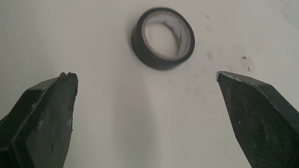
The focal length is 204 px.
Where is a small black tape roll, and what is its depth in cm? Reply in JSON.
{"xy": [150, 60], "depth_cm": 14.9}
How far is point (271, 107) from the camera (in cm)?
6.2
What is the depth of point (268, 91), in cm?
6.8
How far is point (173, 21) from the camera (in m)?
0.168
